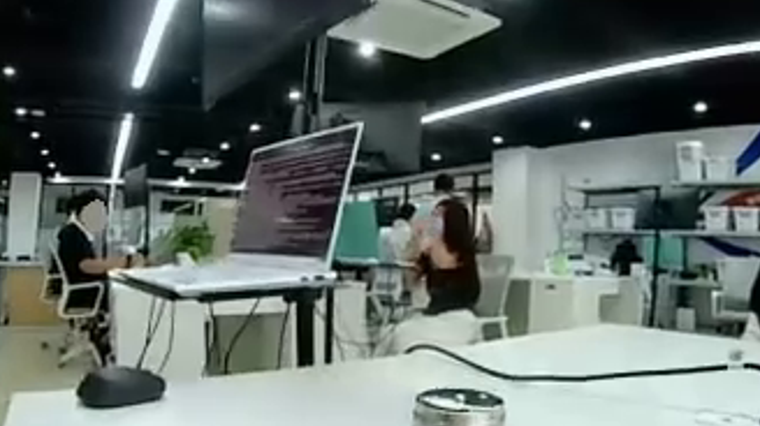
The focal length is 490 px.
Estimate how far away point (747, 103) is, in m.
4.290
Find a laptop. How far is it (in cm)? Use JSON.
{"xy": [288, 200], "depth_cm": 80.3}
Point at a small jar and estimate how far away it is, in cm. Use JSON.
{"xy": [459, 420], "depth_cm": 20.9}
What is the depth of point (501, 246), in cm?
576.3
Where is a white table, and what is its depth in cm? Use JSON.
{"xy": [670, 420], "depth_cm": 43.7}
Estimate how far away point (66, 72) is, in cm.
365.5
